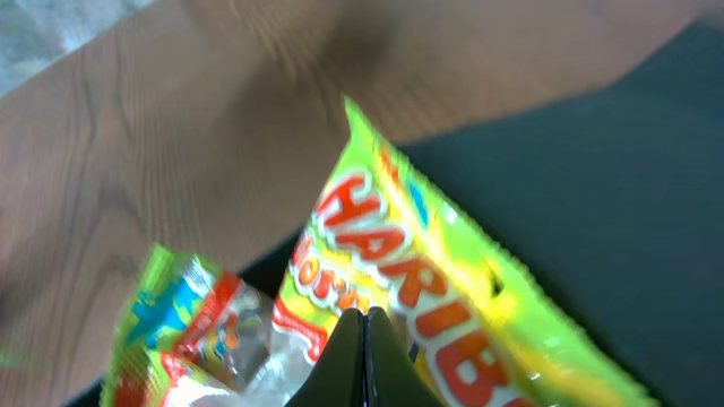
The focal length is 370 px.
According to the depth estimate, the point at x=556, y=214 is 7.9 inches from the camera.
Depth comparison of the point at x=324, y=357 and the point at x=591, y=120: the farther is the point at x=591, y=120.
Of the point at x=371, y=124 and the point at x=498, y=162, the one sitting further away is the point at x=371, y=124.
